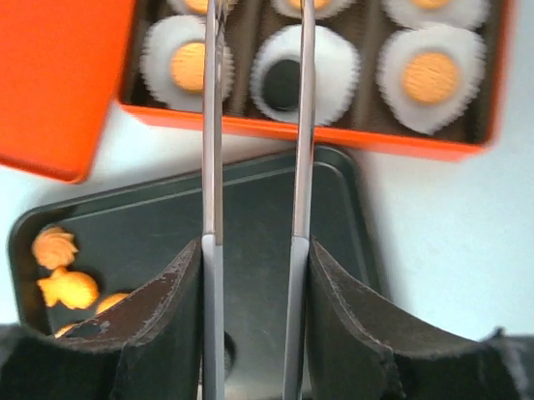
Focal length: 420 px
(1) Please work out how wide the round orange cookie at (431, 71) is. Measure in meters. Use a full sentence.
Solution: The real-world width of the round orange cookie at (431, 71) is close to 0.048 m.
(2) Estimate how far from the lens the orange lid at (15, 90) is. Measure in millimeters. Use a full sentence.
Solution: From the viewpoint of this photo, the orange lid at (15, 90) is 426 mm away.
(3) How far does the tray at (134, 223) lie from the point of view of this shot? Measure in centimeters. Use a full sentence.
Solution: The estimated depth of the tray at (134, 223) from the camera is 40.8 cm.
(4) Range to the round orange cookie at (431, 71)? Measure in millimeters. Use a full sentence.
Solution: Relative to the camera, the round orange cookie at (431, 71) sits at a depth of 375 mm.
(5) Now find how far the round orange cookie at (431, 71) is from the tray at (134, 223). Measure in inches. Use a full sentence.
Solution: A straight line from the tray at (134, 223) to the round orange cookie at (431, 71) would be 12.3 in long.
